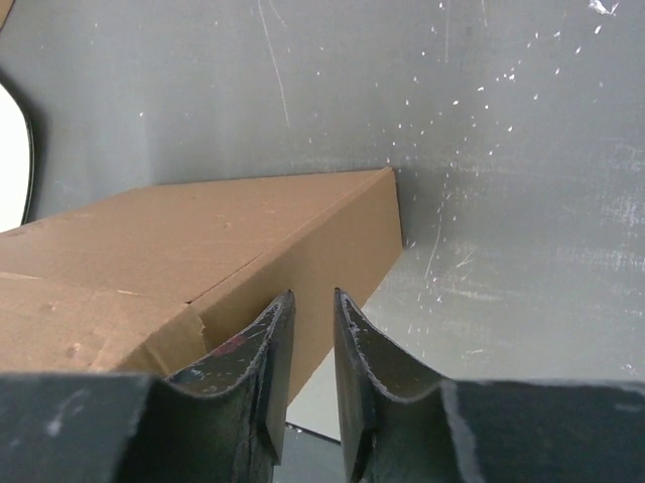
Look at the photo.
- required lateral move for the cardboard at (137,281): left
